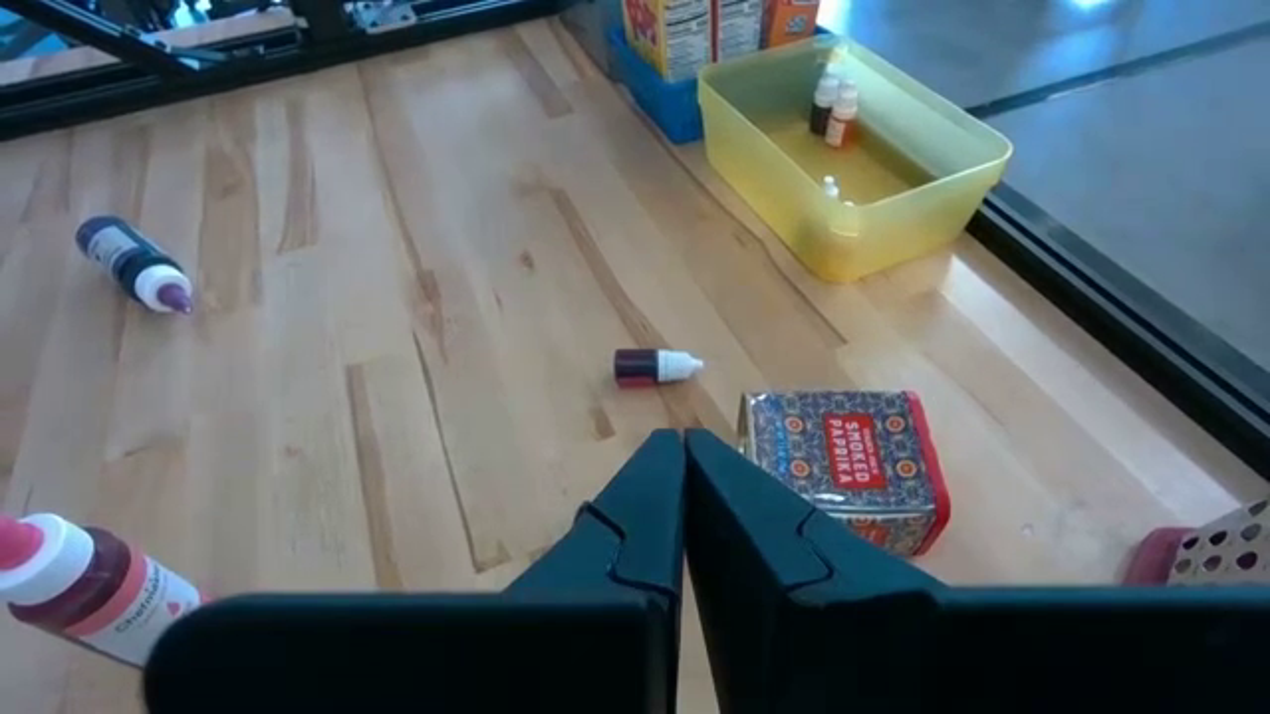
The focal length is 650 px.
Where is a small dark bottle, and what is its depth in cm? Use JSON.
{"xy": [659, 365], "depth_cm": 35.2}
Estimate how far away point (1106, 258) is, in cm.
38.4
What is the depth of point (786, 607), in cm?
6.1
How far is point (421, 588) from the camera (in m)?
0.29
